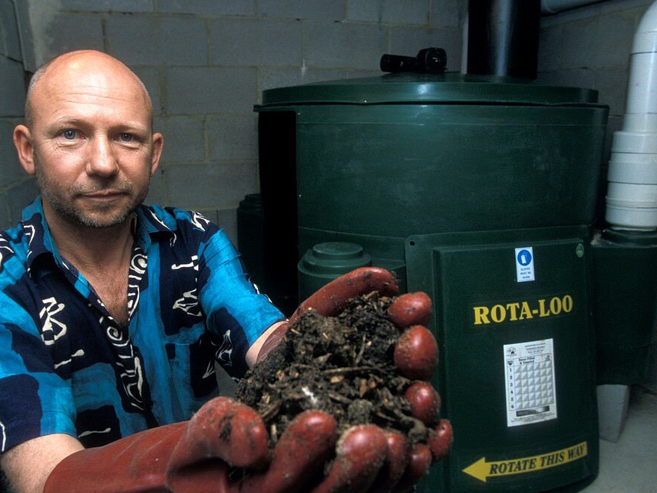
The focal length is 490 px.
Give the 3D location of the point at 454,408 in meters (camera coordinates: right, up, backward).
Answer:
(0.35, -0.45, -1.36)

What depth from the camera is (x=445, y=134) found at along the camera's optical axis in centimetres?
129

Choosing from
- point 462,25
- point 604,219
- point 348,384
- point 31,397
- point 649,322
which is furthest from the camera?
point 462,25

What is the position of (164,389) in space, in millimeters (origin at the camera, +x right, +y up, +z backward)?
(-354, -309, -1070)

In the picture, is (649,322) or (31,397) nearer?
(31,397)

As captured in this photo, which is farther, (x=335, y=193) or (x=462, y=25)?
(x=462, y=25)

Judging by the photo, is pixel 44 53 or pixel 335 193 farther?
pixel 44 53

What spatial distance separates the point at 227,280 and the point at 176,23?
157 cm

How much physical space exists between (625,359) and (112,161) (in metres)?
1.63

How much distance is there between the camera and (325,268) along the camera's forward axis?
1297 millimetres

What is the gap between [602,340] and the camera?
162cm

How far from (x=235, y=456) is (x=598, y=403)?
1600 millimetres

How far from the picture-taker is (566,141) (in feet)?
4.51

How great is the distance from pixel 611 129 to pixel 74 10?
2.33m

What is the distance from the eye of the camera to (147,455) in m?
0.63

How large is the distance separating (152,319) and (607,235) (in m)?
1.43

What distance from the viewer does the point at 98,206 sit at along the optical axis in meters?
0.93

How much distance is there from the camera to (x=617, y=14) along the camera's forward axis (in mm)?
2007

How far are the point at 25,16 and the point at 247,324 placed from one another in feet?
5.88

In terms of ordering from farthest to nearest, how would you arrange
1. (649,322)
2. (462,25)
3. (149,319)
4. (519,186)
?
(462,25)
(649,322)
(519,186)
(149,319)

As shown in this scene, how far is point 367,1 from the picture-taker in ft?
7.81

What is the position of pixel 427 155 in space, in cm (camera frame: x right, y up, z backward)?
(26, 24, -131)

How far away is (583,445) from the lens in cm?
146
